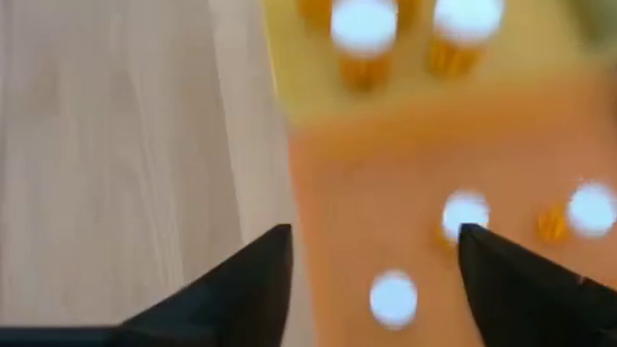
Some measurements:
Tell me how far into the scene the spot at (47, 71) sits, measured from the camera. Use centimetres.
approx. 37.2 cm
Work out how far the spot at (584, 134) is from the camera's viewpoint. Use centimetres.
approx. 29.5 cm
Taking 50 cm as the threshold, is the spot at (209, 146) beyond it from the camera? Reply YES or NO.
NO
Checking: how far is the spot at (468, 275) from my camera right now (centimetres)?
approx. 9.6 cm
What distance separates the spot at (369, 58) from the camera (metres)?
approx. 0.279 m
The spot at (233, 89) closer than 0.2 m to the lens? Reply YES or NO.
NO
